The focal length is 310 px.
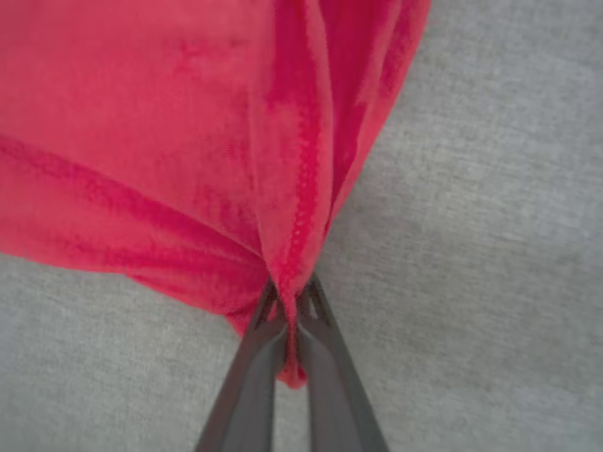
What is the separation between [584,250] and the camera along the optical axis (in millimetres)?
97

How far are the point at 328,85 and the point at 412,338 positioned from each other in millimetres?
83

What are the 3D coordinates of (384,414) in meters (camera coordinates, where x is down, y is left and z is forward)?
(0.066, -0.029, 0.110)

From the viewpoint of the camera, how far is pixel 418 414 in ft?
0.358

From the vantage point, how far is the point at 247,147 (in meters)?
0.091

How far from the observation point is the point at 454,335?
0.339 ft

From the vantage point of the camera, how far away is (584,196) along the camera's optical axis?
0.314 feet

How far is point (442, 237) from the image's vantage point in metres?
0.099

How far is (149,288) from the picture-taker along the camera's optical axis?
110mm

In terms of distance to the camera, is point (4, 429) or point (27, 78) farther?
point (4, 429)

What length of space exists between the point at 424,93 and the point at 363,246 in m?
0.050

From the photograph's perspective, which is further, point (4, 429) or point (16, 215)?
point (4, 429)

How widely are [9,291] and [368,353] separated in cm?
14.3

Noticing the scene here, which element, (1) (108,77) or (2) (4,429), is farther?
(2) (4,429)

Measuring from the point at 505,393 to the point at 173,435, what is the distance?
0.410 ft

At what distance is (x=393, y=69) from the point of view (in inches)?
3.35

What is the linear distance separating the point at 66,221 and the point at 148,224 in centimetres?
3.0

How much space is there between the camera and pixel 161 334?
0.113 metres

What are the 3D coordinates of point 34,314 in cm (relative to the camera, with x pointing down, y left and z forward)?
(3.6, 10.8, 11.8)

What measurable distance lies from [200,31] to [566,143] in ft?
0.371

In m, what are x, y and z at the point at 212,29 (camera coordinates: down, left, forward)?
(-0.057, 0.025, 0.086)
